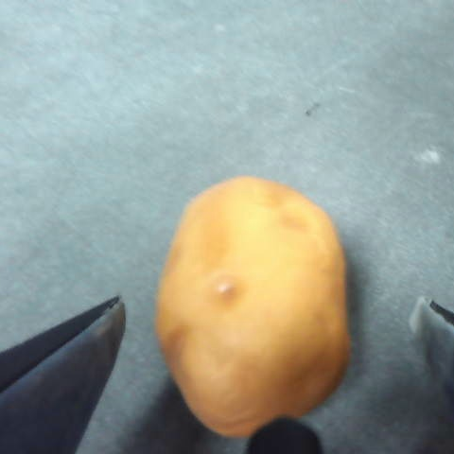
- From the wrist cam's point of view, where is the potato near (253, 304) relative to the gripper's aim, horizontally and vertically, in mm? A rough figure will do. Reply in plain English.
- Slide 7 mm left and 10 mm up.
